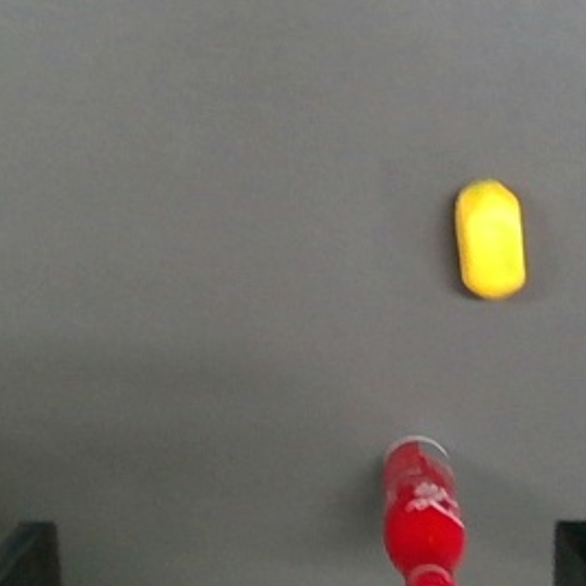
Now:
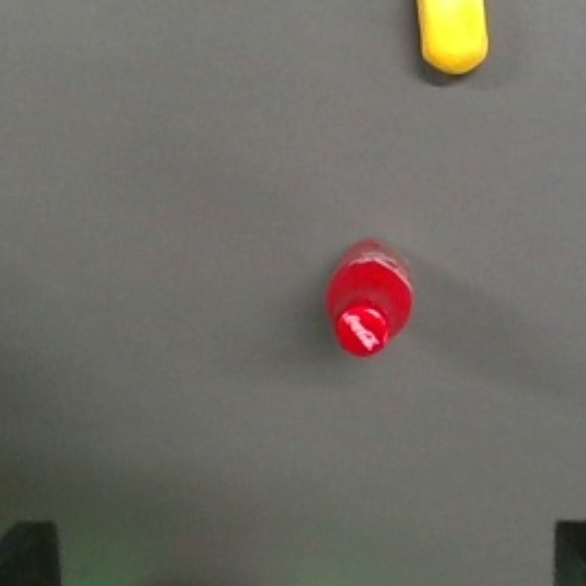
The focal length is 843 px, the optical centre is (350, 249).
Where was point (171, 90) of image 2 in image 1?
[221, 308]
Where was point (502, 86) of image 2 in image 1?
[538, 300]
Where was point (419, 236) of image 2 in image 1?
[457, 437]
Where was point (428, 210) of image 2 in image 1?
[465, 414]
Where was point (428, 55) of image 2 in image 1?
[468, 282]
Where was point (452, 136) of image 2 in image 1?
[488, 347]
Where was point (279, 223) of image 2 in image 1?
[326, 427]
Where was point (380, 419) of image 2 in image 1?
out of view
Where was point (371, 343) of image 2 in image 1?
out of view
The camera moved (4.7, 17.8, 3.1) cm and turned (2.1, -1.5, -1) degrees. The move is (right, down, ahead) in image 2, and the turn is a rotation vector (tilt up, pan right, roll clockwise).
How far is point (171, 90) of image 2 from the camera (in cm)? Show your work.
Match in image 1: (221, 308)
Lens distortion: small
Without the rotation = (221, 308) rotated by (-2.1, 1.5, 1) degrees = (242, 337)
Shift in y = 337 - 90 = 247 px
Pixels from centre = 337 - 249 = 88 px
Depth = (focal length · move down - pixels from centre · move ahead) / shift = (843 · 17.8 - 88 · 3.1) / 247 = (15005.4 - 272.8) / 247 = 14732.6 / 247 = 59.6 cm
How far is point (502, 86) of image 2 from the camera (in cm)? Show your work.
Match in image 1: (538, 300)
Lens distortion: small
Without the rotation = (538, 300) rotated by (-2.1, 1.5, 1) degrees = (561, 335)
Shift in y = 335 - 86 = 249 px
Pixels from centre = 335 - 249 = 86 px
Depth = (focal length · move down - pixels from centre · move ahead) / shift = (843 · 17.8 - 86 · 3.1) / 249 = (15005.4 - 266.6) / 249 = 14738.8 / 249 = 59.2 cm
